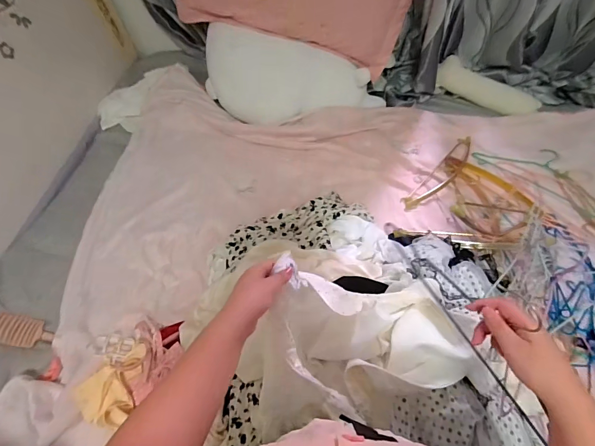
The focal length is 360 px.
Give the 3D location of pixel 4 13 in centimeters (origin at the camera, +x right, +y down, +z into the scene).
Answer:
(-79.1, -56.7, 97.8)

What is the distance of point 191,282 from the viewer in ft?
3.284

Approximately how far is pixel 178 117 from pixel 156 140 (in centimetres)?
11.9

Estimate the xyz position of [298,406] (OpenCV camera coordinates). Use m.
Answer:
(0.002, 0.293, 0.579)

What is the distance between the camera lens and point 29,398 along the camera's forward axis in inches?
31.32

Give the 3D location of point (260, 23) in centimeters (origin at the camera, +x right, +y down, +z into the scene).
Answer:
(-11.8, -64.1, 116.3)

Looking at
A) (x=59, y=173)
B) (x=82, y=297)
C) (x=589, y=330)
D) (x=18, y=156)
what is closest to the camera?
(x=589, y=330)

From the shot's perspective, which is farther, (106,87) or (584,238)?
(106,87)

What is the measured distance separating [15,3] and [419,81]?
4.076ft

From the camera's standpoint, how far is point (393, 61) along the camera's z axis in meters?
1.287

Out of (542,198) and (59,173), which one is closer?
(542,198)

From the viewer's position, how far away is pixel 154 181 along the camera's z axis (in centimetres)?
116.3

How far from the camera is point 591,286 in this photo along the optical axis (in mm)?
900

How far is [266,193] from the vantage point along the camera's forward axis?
3.749 feet

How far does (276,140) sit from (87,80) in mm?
690

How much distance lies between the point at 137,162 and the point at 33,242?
1.232 feet

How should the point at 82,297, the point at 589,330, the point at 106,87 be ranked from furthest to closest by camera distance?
the point at 106,87 > the point at 82,297 > the point at 589,330

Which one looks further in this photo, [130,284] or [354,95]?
[354,95]

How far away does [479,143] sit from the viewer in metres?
1.185

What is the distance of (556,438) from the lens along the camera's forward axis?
345mm

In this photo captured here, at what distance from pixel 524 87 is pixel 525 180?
0.443 m

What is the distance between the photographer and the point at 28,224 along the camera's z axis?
1077mm

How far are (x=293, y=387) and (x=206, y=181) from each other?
0.767 m
